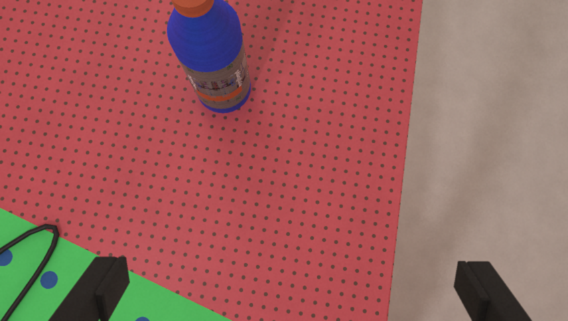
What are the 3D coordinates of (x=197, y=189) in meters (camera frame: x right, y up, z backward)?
(-0.090, -0.030, -0.464)

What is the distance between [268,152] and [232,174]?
0.045 meters

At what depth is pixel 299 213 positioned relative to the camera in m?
0.459

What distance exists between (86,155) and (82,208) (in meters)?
0.057

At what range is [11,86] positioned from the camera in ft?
1.595

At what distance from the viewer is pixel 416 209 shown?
1.123 meters

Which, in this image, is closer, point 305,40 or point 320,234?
point 320,234

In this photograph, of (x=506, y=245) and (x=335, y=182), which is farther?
(x=506, y=245)

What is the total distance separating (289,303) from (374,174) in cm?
15.8

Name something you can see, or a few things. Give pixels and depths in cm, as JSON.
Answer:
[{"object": "bottle", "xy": [211, 52], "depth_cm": 34.8}]

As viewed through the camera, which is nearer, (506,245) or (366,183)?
(366,183)

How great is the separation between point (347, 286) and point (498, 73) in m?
0.985

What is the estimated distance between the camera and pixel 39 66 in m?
0.491

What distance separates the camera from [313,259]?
1.476ft

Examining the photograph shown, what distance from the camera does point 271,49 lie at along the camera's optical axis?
497mm

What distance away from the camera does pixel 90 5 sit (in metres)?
0.507

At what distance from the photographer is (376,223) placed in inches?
18.02

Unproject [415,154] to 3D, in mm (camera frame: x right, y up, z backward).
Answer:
(341, 16, -1153)
